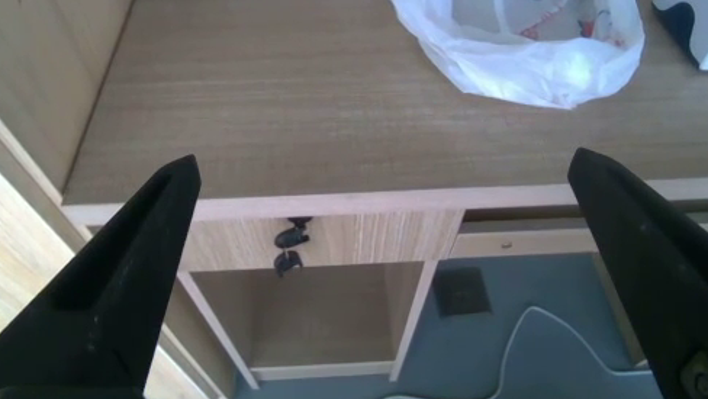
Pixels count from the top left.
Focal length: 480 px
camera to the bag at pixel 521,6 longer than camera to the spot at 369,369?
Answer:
no
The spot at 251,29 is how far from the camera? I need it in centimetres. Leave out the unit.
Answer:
47.0
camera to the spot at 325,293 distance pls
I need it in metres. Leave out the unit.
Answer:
0.916
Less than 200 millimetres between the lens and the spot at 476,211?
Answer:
no
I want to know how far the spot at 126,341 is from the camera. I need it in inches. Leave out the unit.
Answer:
3.4
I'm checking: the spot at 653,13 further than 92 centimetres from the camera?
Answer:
no
